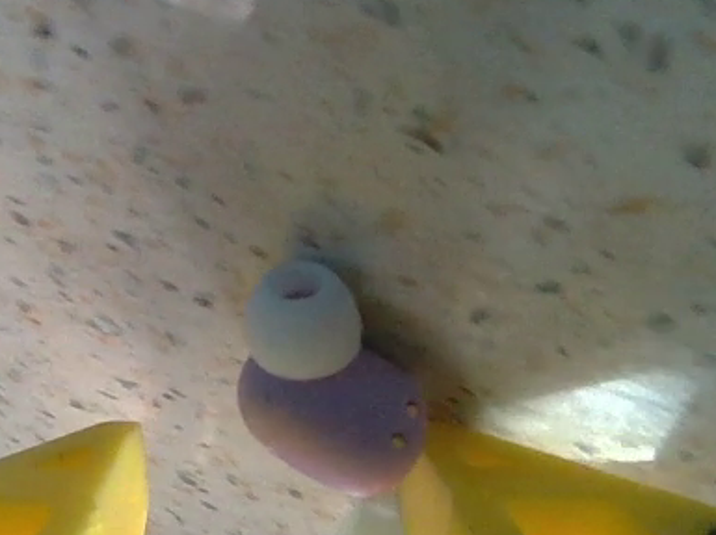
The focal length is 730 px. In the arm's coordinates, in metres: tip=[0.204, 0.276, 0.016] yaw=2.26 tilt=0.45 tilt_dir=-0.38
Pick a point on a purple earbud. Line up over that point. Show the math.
Purple earbud: at (330, 418)
Going straight down, the gripper lands at: (293, 410)
Offset right in the picture ~ 0.008 m
Offset up in the picture ~ 0.019 m
Picture right, in the arm's axes = (cos(yaw), sin(yaw)) = (cos(2.26), sin(2.26)) = (-0.636, 0.772)
Picture up, in the arm's axes = (-sin(yaw), cos(yaw)) = (-0.772, -0.636)
Move = offset right * picture right + offset up * picture up = 0.008 * (-0.636, 0.772) + 0.019 * (-0.772, -0.636) = (-0.020, -0.006) m
Target = tip + move = (0.204, 0.276) + (-0.020, -0.006) = (0.184, 0.270) m
Distance to move = sqrt((-0.020)**2 + (-0.006)**2) = 0.021 m
Lined up before moving (within 0.02 m)? 0.021 >= 0.02, so no
